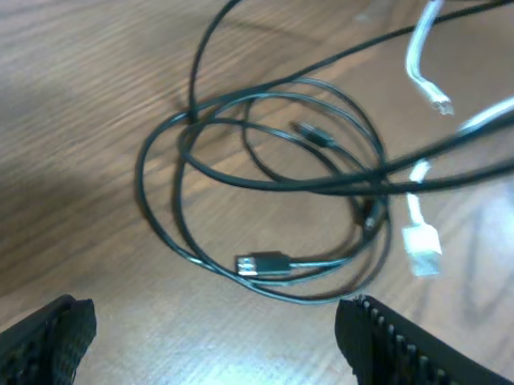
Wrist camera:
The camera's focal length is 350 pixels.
(1) Seen from the reverse side of a transparent slide of this photo, which side of the small white plug at pixel (422, 245) is the small flat black plug at pixel (263, 263) on: right or left?
Solution: Right.
(2) If a laser pointer's dot moved from the small white plug at pixel (422, 245) to the small flat black plug at pixel (263, 263) on a screen displaying this picture, would it travel right or left?
Solution: Left.
